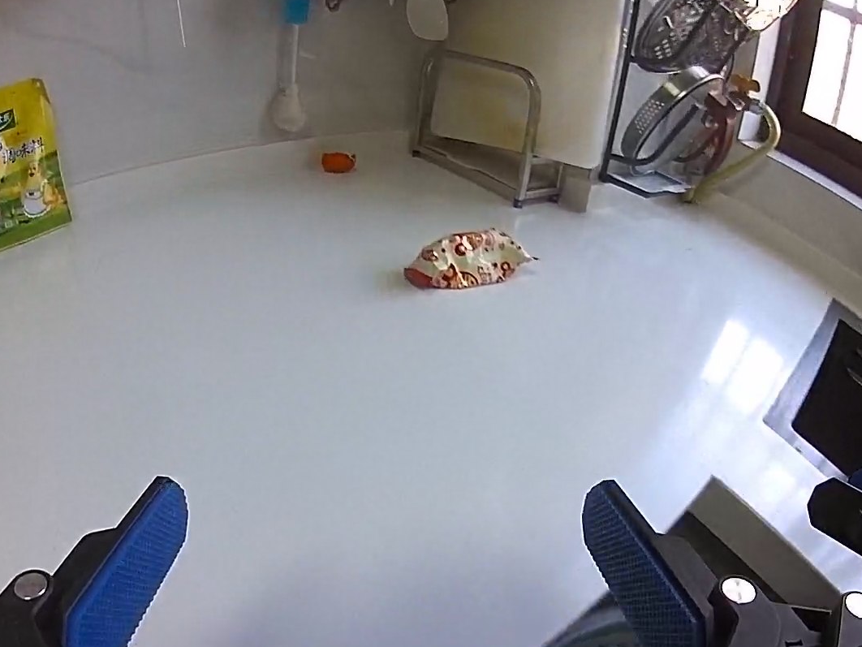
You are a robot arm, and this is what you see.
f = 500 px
**Estimate the snack wrapper seen at (467, 260)'s real width, not how big it looks in the image.**
~0.047 metres

**How far is the cutting board rack seen at (533, 125) located from the snack wrapper seen at (467, 260)?**
~0.229 metres

**Calculate the distance from the small orange scrap seen at (338, 162) to the white tabletop seen at (305, 386).**
~0.406 metres

**camera to the small orange scrap seen at (338, 162) distance pls**
~0.614 metres

